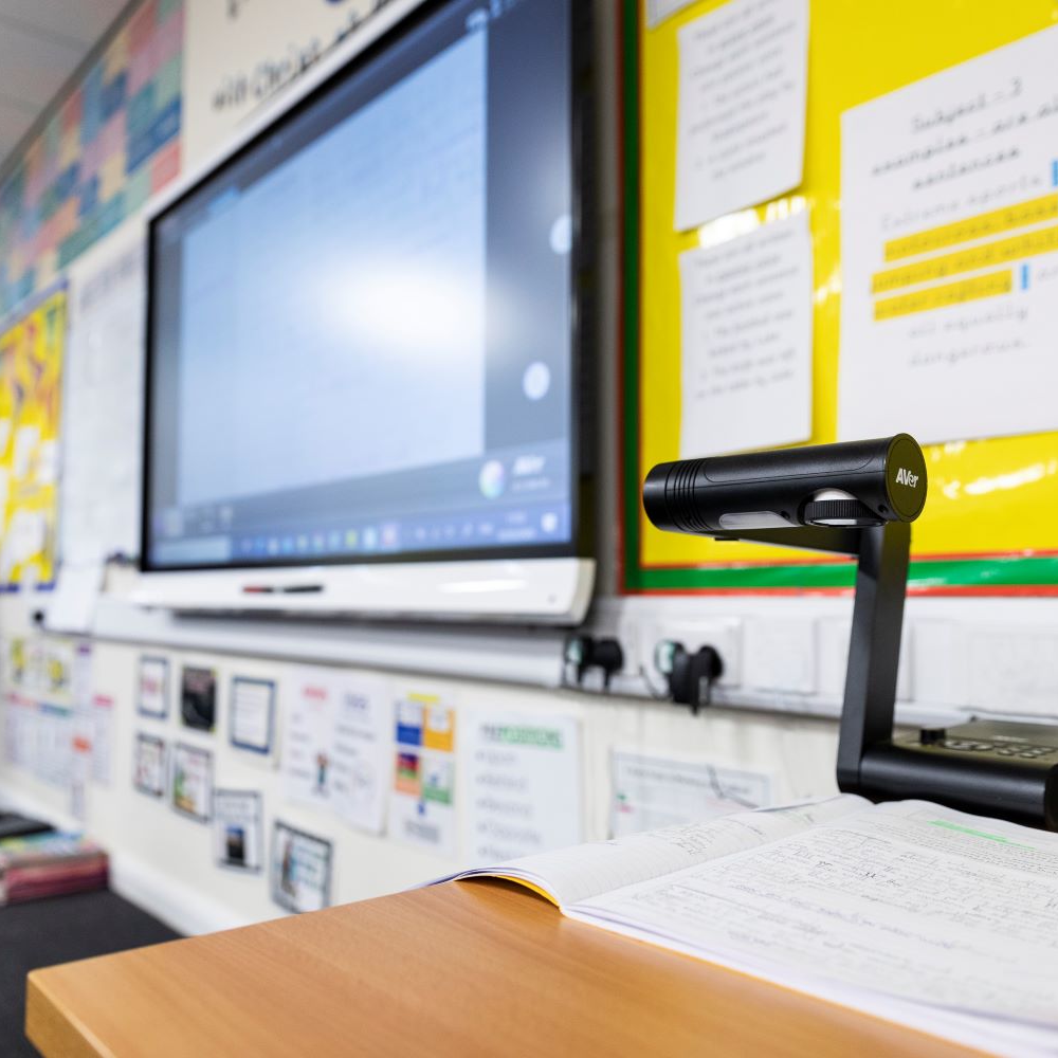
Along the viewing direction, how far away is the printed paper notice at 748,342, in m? Approx. 1.29m
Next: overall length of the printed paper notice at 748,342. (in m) Approx. 0.26m
